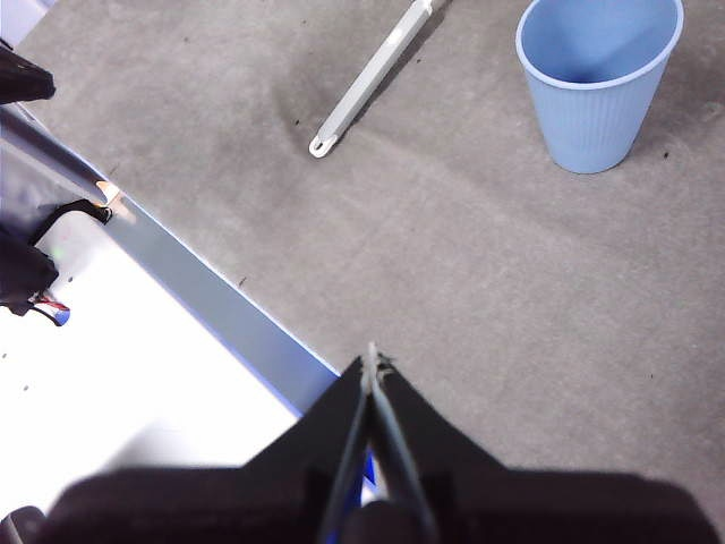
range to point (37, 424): 43.8 centimeters
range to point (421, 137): 42.0 centimeters
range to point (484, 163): 39.2 centimeters
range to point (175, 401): 40.3 centimeters
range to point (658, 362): 30.5 centimeters
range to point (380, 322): 37.4 centimeters
